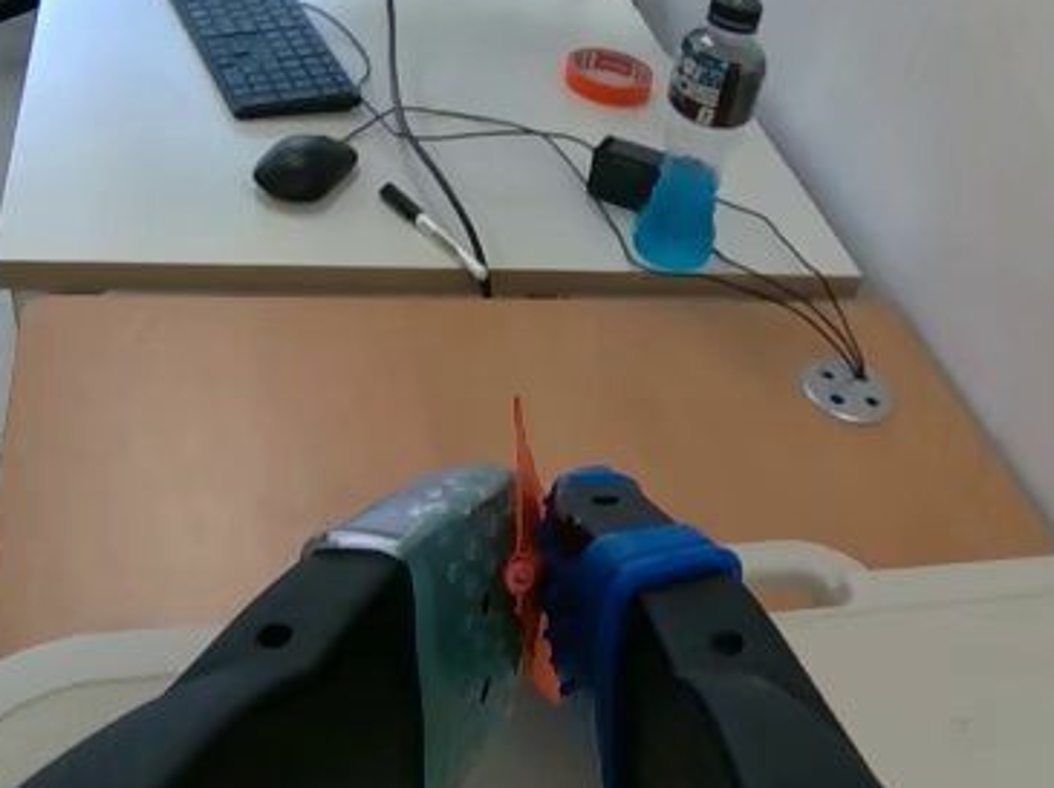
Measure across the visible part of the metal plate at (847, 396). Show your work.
Actual size ~ 7.0 cm
Edges: (804, 377), (889, 406)
Size in the image = sqrt((889 - 804)**2 + (406 - 377)**2) = 90 px
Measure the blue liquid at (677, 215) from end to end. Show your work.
Actual size ~ 8.9 cm
Edges: (667, 268), (689, 160)
Size in the image = sqrt((689 - 667)**2 + (268 - 160)**2) = 110 px
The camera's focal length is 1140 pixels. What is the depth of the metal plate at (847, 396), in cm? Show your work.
Depth = focal length * actual size / size in the image = 1140 * 7.0 / 90 = 88.7 cm
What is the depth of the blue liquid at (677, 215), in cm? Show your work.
Depth = focal length * actual size / size in the image = 1140 * 8.9 / 110 = 92.2 cm
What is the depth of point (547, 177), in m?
1.008
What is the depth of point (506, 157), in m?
1.018
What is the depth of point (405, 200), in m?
0.920
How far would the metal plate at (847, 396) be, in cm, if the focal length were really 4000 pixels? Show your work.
Depth = focal length * actual size / size in the image = 4000 * 7.0 / 90 = 311.1 cm
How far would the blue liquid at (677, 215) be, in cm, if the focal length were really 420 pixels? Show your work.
Depth = focal length * actual size / size in the image = 420 * 8.9 / 110 = 34.0 cm
